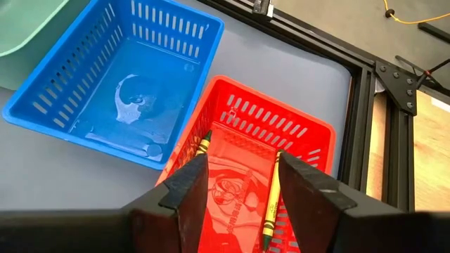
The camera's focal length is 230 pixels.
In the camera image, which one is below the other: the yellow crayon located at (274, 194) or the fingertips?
The yellow crayon located at (274, 194)
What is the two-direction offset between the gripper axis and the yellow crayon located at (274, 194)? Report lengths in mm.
Right 35 mm and down 77 mm
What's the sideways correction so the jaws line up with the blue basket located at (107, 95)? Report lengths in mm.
Left 124 mm
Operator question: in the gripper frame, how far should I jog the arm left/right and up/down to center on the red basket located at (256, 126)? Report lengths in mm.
Right 20 mm and down 21 mm
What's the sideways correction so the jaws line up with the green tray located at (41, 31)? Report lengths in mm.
Left 147 mm
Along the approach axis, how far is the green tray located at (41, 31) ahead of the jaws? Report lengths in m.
Around 0.086 m
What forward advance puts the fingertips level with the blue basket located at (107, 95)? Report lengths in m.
Around 0.120 m
